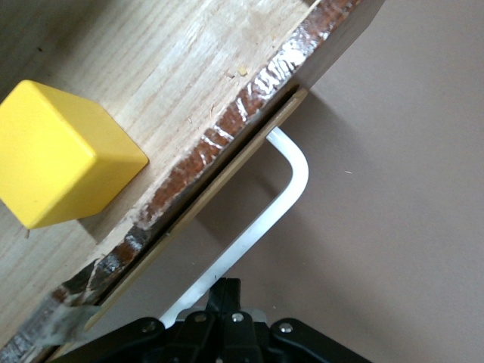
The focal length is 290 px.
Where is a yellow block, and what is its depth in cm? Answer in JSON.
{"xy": [64, 155], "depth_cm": 13.8}
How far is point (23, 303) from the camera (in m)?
0.201
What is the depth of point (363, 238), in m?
0.277
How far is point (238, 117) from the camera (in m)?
0.103
